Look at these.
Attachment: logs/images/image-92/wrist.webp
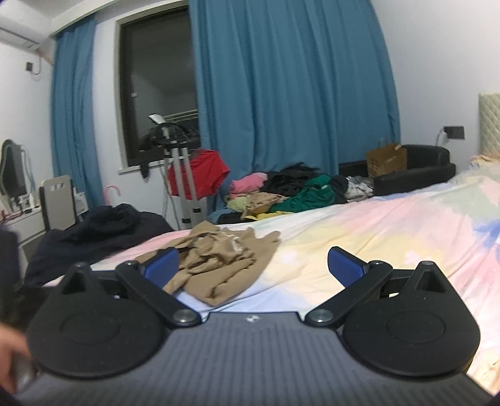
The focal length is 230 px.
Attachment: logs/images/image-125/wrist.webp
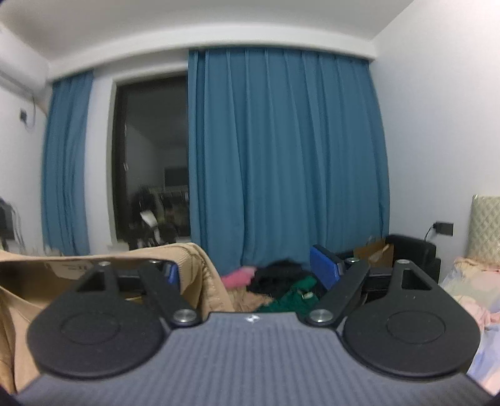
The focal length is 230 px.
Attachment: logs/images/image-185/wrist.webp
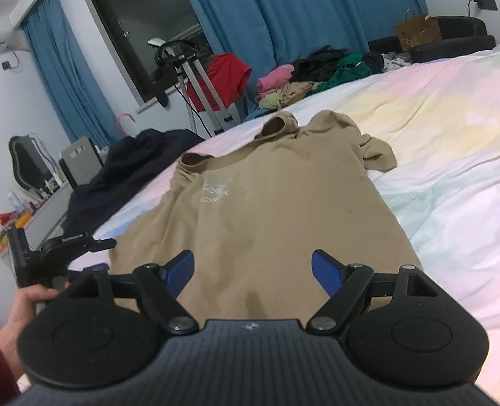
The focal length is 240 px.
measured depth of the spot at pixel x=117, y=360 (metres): 0.04
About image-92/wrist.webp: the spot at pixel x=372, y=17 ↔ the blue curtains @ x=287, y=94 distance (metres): 1.21
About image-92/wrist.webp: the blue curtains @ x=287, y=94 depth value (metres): 1.59
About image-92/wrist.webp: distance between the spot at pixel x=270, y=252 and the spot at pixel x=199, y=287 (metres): 0.17
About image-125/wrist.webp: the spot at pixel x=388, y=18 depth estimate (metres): 1.28
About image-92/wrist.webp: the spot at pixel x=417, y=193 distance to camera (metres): 0.65
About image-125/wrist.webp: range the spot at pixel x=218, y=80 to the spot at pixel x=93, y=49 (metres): 1.32
